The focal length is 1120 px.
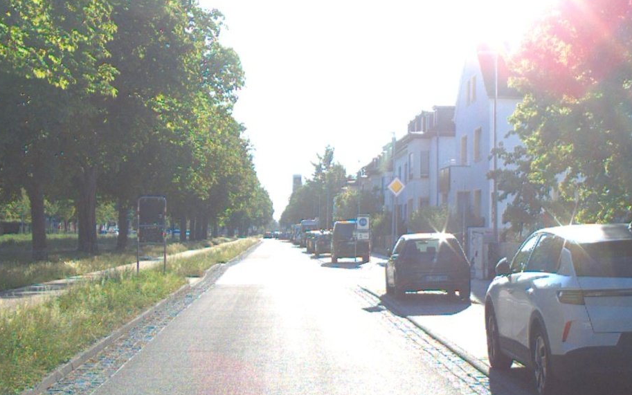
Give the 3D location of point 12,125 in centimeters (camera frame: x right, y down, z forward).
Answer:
(-825, -186, 3035)

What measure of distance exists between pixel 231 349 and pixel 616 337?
6.05m

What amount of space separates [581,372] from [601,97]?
14292 mm

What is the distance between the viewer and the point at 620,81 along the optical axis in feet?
75.3

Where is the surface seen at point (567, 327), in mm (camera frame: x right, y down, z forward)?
(2215, 1092, 9830)

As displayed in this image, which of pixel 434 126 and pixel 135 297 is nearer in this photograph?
pixel 135 297

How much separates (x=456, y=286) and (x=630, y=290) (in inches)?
622

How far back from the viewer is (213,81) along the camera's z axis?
4841 cm

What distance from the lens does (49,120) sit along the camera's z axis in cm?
3449

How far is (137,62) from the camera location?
36.4 metres

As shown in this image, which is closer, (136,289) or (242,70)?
(136,289)

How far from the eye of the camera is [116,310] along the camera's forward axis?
17.9m

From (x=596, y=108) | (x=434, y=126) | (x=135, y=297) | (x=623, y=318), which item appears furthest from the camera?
(x=434, y=126)

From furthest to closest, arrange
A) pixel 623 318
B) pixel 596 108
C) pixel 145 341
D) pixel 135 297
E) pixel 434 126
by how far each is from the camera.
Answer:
pixel 434 126
pixel 596 108
pixel 135 297
pixel 145 341
pixel 623 318

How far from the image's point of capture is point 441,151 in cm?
7180

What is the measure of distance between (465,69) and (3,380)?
5108cm

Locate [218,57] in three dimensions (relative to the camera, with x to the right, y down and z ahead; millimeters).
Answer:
(-4067, -5557, 46798)

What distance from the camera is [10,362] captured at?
36.8 ft

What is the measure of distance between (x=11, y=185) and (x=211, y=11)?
54.2 feet

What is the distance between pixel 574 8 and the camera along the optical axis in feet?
74.8

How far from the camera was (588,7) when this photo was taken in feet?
87.6

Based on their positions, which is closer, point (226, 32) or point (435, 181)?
point (226, 32)

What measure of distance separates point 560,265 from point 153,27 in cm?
2805
